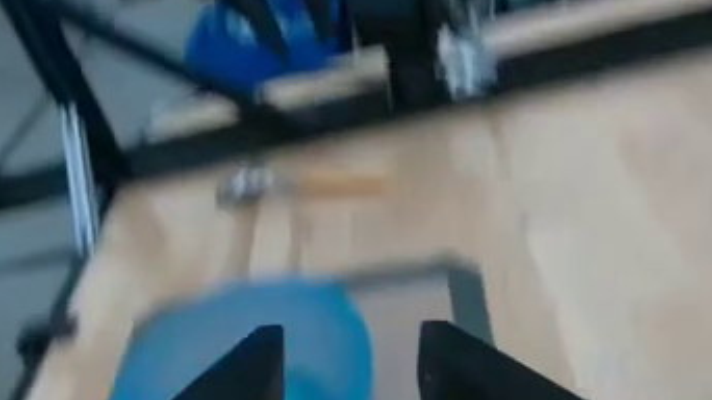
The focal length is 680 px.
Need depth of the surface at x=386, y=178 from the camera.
Somewhere near 658 mm.

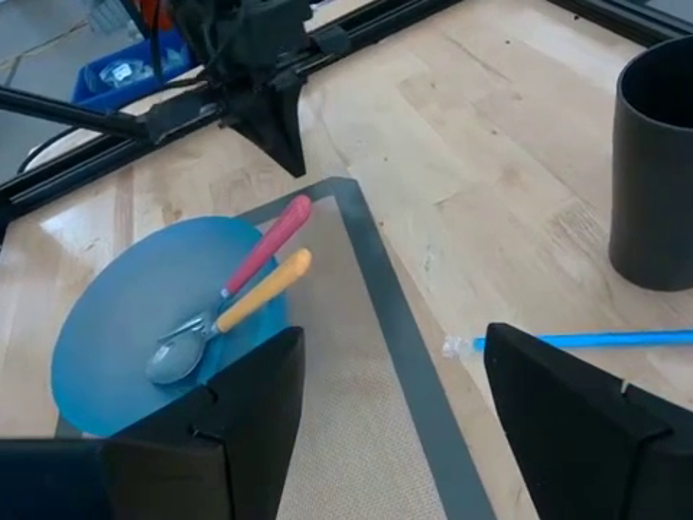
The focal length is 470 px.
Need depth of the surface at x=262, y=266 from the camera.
Somewhere near 328 mm.

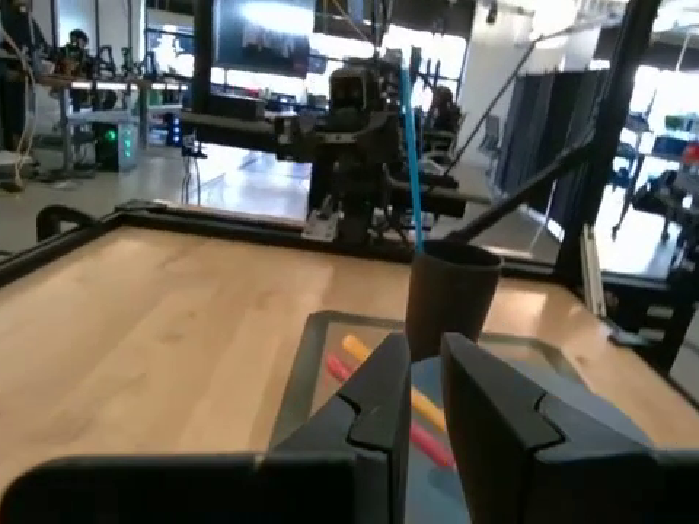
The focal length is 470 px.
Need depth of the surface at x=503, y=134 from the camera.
Somewhere near 5005 mm.

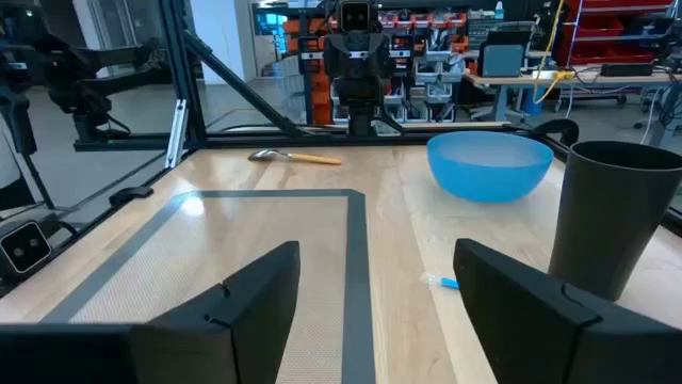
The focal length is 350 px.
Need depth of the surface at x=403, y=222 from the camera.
Somewhere near 445 mm.

